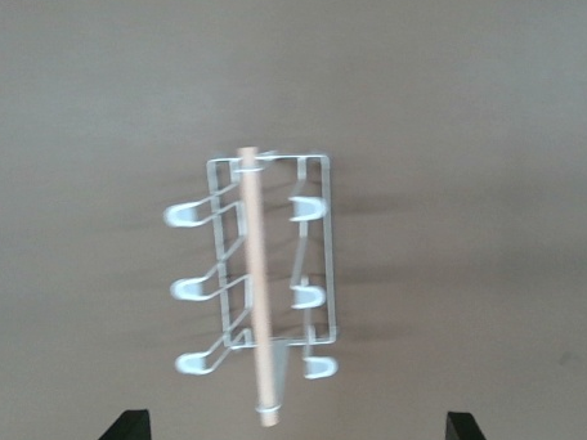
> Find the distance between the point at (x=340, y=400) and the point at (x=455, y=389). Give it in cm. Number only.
14.8
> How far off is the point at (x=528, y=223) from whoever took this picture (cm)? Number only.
57.4
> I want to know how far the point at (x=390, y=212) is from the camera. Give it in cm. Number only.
58.2
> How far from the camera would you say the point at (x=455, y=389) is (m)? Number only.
0.613
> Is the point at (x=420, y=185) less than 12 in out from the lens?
no
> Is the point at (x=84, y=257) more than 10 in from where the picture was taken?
yes
